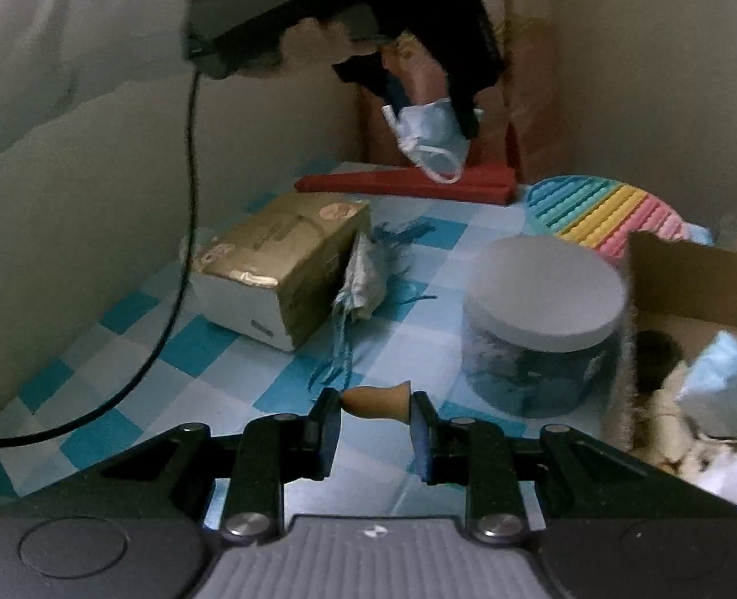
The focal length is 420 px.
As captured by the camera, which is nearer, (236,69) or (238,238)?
(236,69)

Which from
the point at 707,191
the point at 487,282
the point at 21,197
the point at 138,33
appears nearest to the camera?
the point at 138,33

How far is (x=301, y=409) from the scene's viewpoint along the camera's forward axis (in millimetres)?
266

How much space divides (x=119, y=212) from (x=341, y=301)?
0.252 m

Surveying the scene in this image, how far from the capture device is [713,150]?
79.6 cm

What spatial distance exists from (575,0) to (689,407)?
107.0cm

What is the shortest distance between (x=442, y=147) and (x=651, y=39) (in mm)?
977

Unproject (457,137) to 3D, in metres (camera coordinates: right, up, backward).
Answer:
(0.060, 0.109, -0.269)

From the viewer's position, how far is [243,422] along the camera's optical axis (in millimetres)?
260

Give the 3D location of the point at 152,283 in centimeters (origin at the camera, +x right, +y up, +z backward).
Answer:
(-22.6, 1.6, -40.7)

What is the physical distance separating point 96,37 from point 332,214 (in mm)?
240

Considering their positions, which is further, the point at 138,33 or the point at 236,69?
the point at 236,69

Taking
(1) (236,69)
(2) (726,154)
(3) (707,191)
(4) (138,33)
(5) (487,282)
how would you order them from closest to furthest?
(4) (138,33) < (1) (236,69) < (5) (487,282) < (2) (726,154) < (3) (707,191)

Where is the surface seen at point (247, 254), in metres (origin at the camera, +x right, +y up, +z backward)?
(-0.089, 0.033, -0.306)

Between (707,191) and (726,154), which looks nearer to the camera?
(726,154)

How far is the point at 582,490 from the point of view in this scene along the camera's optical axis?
62 mm

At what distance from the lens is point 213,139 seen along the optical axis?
45.1 centimetres

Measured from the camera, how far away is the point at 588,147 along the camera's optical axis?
1.002m

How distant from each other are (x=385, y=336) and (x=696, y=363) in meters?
0.213

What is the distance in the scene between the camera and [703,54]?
2.217 ft

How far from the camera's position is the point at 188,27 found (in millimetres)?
137

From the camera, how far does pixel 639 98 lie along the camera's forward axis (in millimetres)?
846

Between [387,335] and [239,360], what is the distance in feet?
0.368
